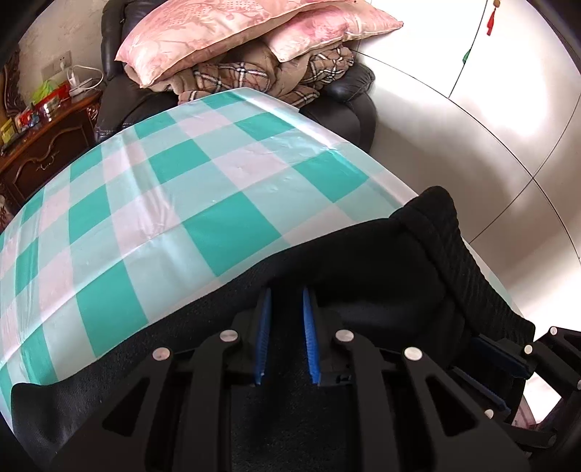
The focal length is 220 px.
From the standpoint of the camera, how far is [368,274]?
4.57 inches

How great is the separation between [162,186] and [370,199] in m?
0.196

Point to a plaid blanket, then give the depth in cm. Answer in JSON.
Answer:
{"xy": [232, 76], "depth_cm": 40.5}

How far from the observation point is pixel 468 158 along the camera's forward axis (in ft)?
1.840

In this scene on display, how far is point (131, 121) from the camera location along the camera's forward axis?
0.299 m

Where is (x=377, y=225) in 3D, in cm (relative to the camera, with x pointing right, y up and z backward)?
(5.1, 0.8, -12.5)

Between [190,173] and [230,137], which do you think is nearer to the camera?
[190,173]

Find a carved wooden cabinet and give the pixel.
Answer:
(47,144)

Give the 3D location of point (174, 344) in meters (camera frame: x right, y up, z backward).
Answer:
(-0.059, -0.054, -0.095)

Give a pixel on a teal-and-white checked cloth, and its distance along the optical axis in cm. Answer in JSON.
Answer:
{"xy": [182, 181], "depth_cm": 18.6}

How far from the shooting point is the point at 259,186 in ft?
0.631

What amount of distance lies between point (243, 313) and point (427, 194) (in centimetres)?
13.3

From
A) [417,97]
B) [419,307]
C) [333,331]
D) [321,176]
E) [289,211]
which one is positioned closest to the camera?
[333,331]

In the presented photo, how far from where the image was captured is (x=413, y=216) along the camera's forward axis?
0.397ft

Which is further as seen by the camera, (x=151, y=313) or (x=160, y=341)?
(x=151, y=313)

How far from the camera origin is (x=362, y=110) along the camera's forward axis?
671mm

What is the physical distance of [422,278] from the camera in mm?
114

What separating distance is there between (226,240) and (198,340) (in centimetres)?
7.9

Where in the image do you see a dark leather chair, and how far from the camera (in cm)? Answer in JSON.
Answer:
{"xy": [348, 109], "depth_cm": 64.6}

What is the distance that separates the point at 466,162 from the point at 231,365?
88.0cm

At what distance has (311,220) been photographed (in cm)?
17.8
